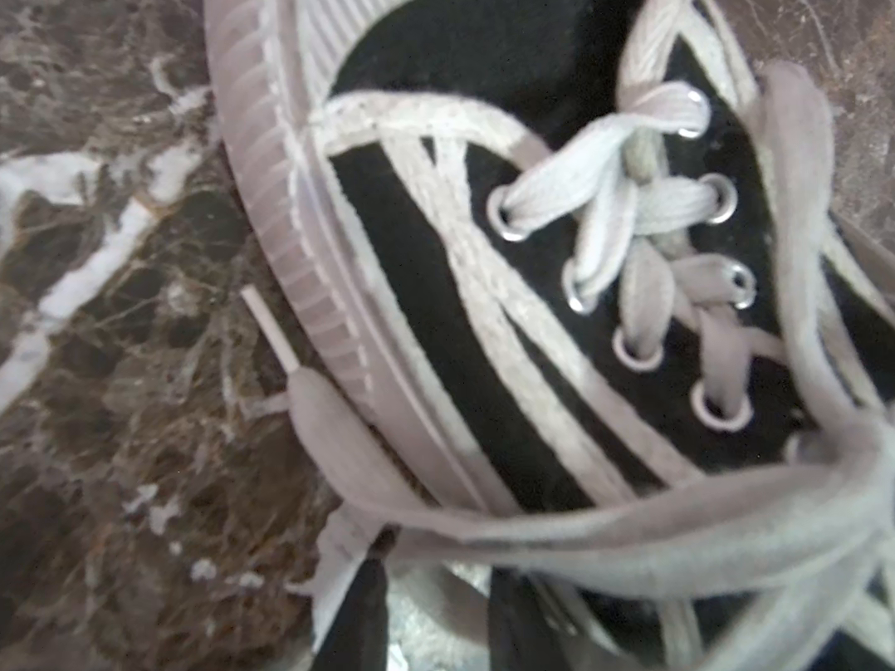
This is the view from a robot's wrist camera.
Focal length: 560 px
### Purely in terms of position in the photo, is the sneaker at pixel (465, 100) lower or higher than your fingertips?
higher

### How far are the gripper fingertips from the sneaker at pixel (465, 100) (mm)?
76

